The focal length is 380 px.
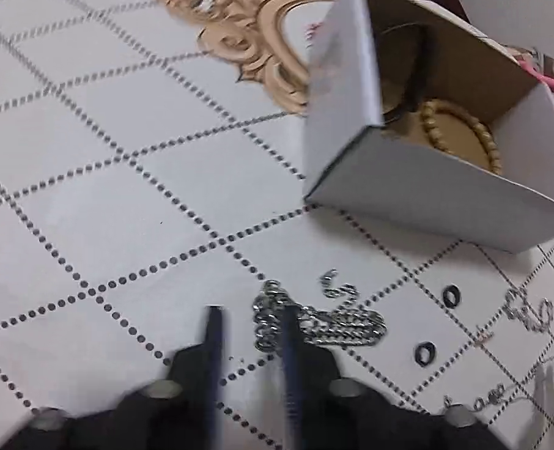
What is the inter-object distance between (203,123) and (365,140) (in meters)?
0.09

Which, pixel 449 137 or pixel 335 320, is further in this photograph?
pixel 449 137

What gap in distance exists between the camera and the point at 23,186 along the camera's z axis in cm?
14.8

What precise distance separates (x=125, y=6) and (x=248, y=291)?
20.3 cm

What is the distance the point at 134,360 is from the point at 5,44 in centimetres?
20.4

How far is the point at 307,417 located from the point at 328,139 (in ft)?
0.42

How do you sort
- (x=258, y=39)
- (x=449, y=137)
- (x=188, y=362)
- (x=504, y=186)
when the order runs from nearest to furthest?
(x=188, y=362), (x=504, y=186), (x=258, y=39), (x=449, y=137)

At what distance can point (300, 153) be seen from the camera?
0.21 m

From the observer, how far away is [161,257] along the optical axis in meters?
0.16

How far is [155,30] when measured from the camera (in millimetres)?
207

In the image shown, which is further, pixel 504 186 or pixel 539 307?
pixel 539 307

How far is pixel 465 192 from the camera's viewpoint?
168mm

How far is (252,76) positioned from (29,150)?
0.14 meters

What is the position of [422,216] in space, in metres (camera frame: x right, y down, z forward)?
(0.081, -0.005, 0.199)

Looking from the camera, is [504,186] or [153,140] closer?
[504,186]

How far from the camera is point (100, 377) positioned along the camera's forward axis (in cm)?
13.4

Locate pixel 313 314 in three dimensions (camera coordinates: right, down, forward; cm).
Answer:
(1.8, 4.3, 17.5)

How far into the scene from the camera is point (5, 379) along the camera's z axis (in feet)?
0.39

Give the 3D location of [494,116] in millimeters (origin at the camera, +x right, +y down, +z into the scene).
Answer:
(187, -90, 271)

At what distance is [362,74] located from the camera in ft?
0.48

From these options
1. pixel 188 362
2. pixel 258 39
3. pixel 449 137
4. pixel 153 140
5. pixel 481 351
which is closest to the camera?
pixel 188 362

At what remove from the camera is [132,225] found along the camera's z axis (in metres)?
0.16

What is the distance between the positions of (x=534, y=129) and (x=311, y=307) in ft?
0.73
